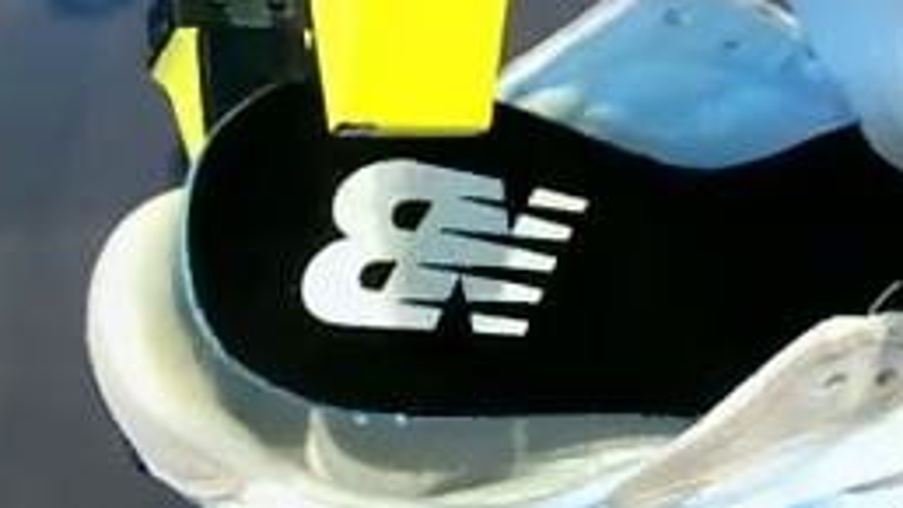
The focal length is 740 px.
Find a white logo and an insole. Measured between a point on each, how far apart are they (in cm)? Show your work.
White logo: at (421, 222), depth ≈ 12.7 cm
Insole: at (523, 264), depth ≈ 13.9 cm
Difference in the image plane ≈ 1.9 cm
Depth difference = 13.9 - 12.7 = 1.2 cm
Total distance = √(difference in the image plane² + depth difference²) = √(1.9² + 1.2²) = 2.2 cm
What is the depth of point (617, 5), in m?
0.12
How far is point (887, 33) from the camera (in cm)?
10.7
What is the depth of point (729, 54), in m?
0.13
